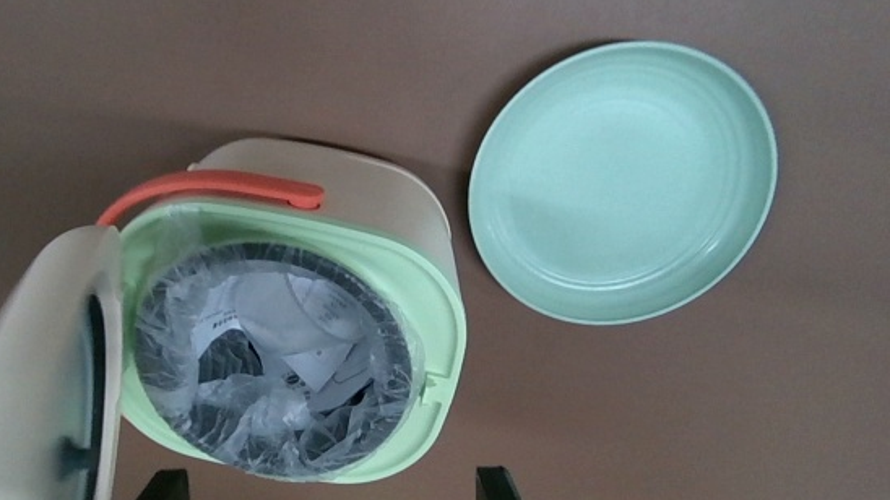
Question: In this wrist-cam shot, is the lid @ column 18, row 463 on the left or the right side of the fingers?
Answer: It's left for the lid @ column 18, row 463.

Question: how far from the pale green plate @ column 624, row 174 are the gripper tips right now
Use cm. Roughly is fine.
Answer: It measures 34 centimetres.

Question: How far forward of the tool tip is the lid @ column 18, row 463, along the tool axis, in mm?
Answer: 40 millimetres more.

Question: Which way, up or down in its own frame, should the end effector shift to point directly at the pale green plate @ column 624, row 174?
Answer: You'd move up.

